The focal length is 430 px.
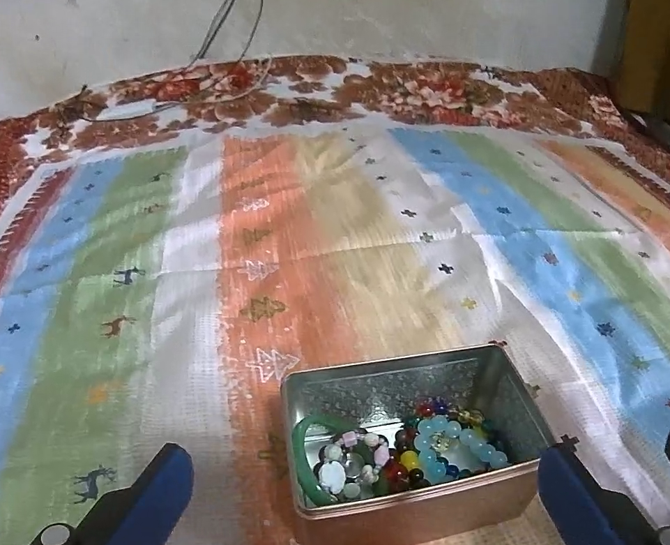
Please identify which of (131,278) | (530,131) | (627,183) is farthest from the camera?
(530,131)

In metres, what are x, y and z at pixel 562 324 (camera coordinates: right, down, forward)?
(0.222, 0.045, 0.374)

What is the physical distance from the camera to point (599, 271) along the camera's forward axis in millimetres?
458

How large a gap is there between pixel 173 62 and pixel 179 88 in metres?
0.114

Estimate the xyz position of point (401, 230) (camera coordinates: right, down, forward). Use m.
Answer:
(0.076, -0.049, 0.495)

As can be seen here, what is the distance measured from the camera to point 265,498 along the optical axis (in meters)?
0.235

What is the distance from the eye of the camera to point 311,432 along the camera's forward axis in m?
0.269

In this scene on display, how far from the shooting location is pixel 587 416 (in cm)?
27.2

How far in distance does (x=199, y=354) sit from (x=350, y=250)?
0.200 m

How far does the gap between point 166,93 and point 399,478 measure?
1012 millimetres

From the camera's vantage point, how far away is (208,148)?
70.5 cm

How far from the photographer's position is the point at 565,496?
8.1cm

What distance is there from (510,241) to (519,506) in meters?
0.348

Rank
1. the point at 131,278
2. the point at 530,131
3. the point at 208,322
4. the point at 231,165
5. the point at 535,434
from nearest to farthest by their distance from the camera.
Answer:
the point at 535,434
the point at 208,322
the point at 131,278
the point at 231,165
the point at 530,131

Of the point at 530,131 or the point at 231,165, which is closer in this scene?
the point at 231,165

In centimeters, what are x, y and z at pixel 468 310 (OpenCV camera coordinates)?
(12.6, 3.4, 39.0)

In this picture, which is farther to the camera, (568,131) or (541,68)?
(541,68)

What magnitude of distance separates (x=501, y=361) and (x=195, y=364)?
23.0cm

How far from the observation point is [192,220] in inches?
20.34

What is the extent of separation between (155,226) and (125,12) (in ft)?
2.568

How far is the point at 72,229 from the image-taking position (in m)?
0.510

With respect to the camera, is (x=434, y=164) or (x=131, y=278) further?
(x=434, y=164)

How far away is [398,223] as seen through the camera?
508 millimetres
